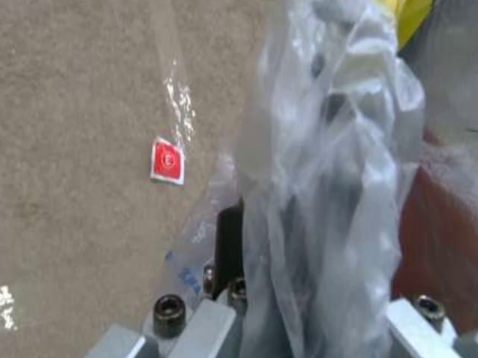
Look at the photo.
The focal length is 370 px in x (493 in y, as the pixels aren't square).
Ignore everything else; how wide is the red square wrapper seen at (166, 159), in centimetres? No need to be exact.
5 centimetres.
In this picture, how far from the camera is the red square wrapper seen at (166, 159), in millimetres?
525 millimetres.
